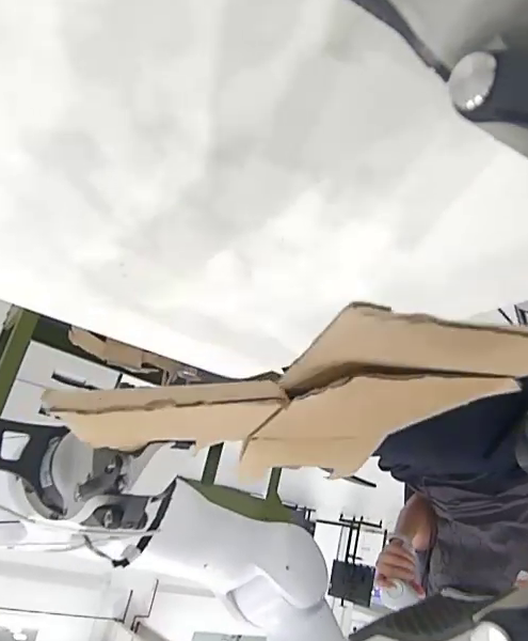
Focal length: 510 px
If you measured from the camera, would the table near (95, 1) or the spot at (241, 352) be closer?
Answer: The table near (95, 1).
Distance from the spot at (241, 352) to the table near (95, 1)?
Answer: 46.0 centimeters.
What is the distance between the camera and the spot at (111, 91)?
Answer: 28.3 centimeters.
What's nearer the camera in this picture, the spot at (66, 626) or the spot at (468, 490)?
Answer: The spot at (468, 490).
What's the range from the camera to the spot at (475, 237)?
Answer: 33.7 centimeters.
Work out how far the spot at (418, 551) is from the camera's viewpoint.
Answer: 98.6 centimeters.
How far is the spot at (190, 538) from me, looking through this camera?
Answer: 50.0 centimeters.
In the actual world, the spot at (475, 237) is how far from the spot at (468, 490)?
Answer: 74.4 centimeters.
